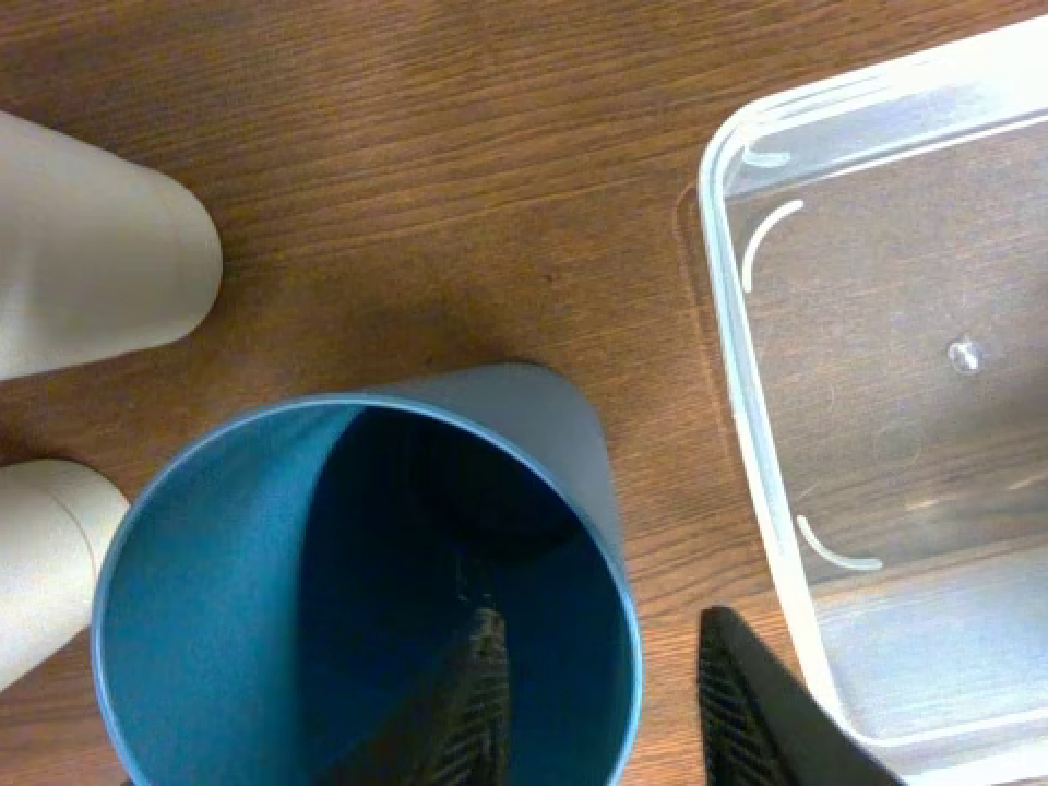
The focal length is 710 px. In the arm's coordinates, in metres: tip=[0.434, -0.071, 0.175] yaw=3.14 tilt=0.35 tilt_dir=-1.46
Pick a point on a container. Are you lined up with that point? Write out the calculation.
Container: at (1007, 206)
Spot straight below the gripper: (626, 431)
Gap right in the picture ≈ 0.140 m
Gap up in the picture ≈ 0.087 m
Picture right, in the arm's axes = (cos(yaw), sin(yaw)) = (cos(3.14), sin(3.14)) = (-1.000, 0.002)
Picture up, in the arm's axes = (-sin(yaw), cos(yaw)) = (-0.002, -1.000)
Move = gap right × picture right + gap up × picture up = 0.140 × (-1.000, 0.002) + 0.087 × (-0.002, -1.000) = (-0.140, -0.087) m
New position = tip + move = (0.434, -0.071) + (-0.140, -0.087) = (0.294, -0.158) m
Length of the move = √((-0.140)² + (-0.087)²) = 0.165 m
Lined up (within 0.02 m)? 0.165 ≥ 0.02, so no
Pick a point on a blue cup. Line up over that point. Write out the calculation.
Blue cup: at (245, 651)
Spot straight below the gripper: (626, 431)
Gap right in the picture ≈ -0.073 m
Gap up in the picture ≈ -0.022 m
Picture right, in the arm's axes = (cos(yaw), sin(yaw)) = (cos(3.14), sin(3.14)) = (-1.000, 0.002)
Picture up, in the arm's axes = (-sin(yaw), cos(yaw)) = (-0.002, -1.000)
Move = gap right × picture right + gap up × picture up = -0.073 × (-1.000, 0.002) + (-0.022) × (-0.002, -1.000) = (0.073, 0.022) m
New position = tip + move = (0.434, -0.071) + (0.073, 0.022) = (0.507, -0.049) m
Length of the move = √(0.073² + 0.022²) = 0.076 m
Already lined up (within 0.02 m)? 0.076 ≥ 0.02, so no
